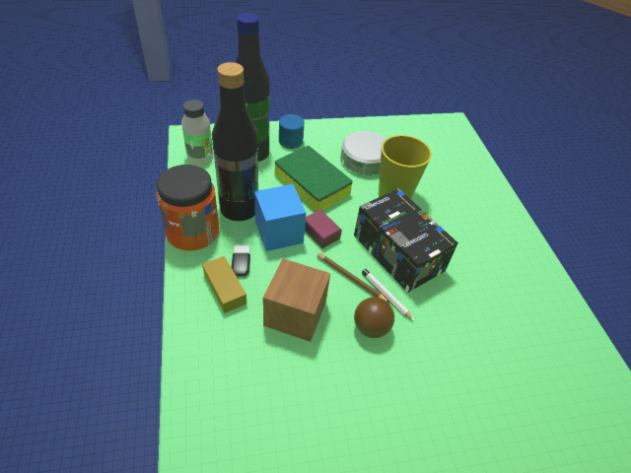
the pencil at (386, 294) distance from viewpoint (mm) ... 642
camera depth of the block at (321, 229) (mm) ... 691
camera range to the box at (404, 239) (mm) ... 634
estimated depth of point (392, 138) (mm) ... 734
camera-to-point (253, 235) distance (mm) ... 705
